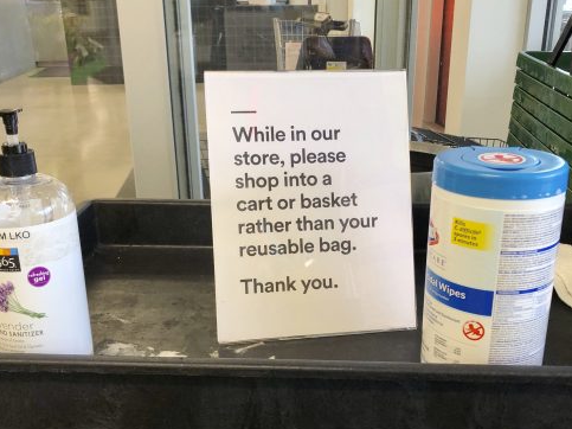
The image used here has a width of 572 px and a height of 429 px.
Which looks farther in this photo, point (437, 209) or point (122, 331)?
point (122, 331)

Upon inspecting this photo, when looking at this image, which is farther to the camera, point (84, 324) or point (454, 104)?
point (454, 104)

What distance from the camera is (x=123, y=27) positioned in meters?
1.70

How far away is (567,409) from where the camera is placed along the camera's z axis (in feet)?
1.72

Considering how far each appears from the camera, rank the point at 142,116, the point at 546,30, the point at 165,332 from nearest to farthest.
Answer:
the point at 165,332 < the point at 142,116 < the point at 546,30

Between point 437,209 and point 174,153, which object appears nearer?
point 437,209

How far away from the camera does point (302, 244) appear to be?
743 mm

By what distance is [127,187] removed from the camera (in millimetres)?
3276

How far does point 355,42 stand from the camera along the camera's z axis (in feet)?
6.27

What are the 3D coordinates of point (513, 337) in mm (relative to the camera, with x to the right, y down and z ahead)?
(214, 115, 568)

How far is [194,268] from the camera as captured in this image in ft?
2.97

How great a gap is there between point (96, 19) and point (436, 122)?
9.92 feet

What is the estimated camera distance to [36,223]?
64 centimetres

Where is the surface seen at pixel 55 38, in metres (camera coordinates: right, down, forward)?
(-0.85, -0.65, 2.26)

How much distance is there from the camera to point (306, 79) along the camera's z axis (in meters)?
0.72

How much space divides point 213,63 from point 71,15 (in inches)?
21.3

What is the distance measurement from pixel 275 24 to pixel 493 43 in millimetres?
935

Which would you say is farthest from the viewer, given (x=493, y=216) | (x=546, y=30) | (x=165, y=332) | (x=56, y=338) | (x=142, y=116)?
(x=546, y=30)

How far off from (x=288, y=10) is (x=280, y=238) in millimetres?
1520

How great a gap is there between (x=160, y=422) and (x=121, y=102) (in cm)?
198

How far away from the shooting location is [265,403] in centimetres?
55

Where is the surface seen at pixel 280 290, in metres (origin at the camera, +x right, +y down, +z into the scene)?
(-0.01, 0.09, 0.75)

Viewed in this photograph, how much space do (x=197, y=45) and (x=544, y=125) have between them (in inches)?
45.8
